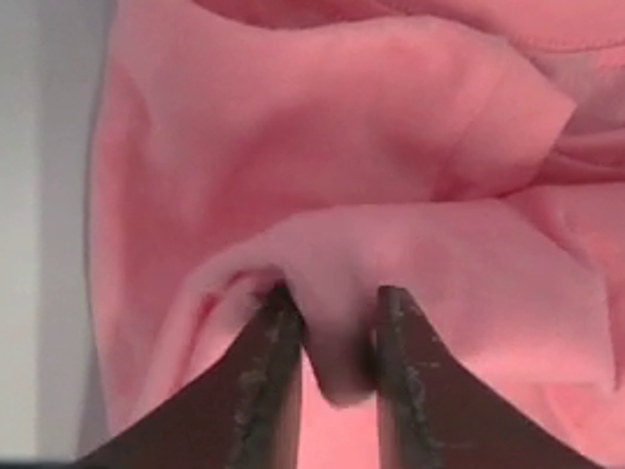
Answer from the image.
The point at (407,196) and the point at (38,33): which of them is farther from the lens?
the point at (407,196)

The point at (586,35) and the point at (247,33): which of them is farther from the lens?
the point at (586,35)

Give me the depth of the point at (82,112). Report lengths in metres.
0.171 m

